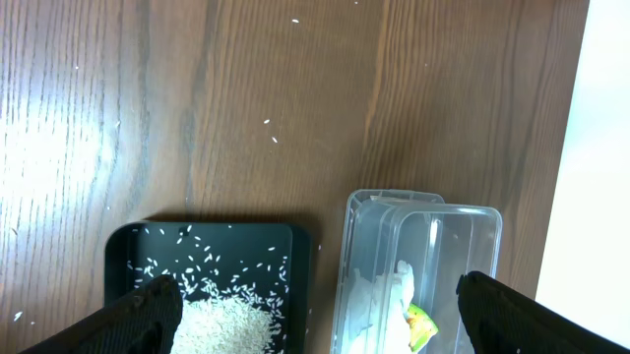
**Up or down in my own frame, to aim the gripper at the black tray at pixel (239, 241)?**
down

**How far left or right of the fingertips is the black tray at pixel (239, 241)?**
84 mm left

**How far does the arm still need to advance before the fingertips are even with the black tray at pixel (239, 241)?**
about 211 mm

